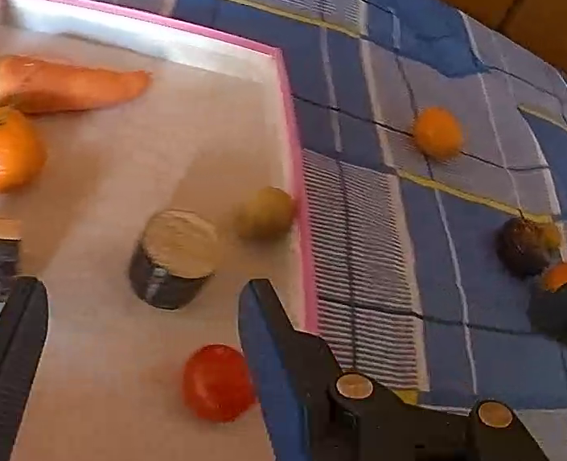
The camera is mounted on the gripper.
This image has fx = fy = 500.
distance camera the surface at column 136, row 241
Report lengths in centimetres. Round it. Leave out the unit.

19

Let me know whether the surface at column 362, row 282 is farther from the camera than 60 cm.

No

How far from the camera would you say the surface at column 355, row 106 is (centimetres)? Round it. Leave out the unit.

36

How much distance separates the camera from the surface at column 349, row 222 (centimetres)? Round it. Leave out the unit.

28

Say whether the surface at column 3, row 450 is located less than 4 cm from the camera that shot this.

No

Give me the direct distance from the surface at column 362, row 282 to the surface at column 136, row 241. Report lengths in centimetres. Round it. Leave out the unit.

12

